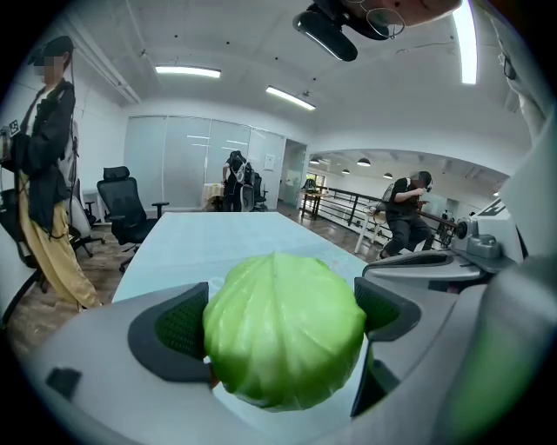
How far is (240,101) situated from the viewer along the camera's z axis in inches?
104.76

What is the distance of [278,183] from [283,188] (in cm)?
101.4

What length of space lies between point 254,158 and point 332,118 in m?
2.65

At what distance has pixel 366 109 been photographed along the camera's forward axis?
2241 millimetres

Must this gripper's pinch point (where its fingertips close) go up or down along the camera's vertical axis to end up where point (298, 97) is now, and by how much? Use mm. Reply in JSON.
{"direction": "up", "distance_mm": 2753}

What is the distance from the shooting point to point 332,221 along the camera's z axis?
11.925 feet

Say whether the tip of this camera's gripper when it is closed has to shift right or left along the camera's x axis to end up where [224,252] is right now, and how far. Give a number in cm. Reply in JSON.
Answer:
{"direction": "left", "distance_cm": 20.4}

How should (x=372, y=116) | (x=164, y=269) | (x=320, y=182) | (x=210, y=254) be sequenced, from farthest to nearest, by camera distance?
1. (x=320, y=182)
2. (x=372, y=116)
3. (x=210, y=254)
4. (x=164, y=269)

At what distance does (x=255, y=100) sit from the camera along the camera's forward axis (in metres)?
2.81

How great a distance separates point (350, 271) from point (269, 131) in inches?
158.07

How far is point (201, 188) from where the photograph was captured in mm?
2925

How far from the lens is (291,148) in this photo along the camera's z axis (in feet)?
14.54

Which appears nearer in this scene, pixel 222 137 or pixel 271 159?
pixel 222 137

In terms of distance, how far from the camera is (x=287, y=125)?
11.579 ft

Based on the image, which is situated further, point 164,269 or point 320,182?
point 320,182

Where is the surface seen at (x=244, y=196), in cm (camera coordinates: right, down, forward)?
(-61.2, -38.9, 219.8)

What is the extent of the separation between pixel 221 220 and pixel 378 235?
10.560ft

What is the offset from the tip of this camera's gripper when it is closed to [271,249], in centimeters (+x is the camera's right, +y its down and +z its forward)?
(-3.9, 6.6, 40.6)

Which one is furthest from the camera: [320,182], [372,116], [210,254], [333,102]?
[320,182]

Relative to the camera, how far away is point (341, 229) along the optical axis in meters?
3.10

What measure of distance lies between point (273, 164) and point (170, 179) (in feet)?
9.17

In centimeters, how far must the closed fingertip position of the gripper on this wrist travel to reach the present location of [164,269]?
39.6

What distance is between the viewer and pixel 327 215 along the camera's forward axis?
3.93 m

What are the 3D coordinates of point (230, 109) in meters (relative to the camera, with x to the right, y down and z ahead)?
(-1.254, -2.783, 2.637)

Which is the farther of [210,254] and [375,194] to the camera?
[375,194]

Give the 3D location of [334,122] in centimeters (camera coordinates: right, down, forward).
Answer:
(161.7, -287.5, 317.9)

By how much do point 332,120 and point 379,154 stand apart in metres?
1.69
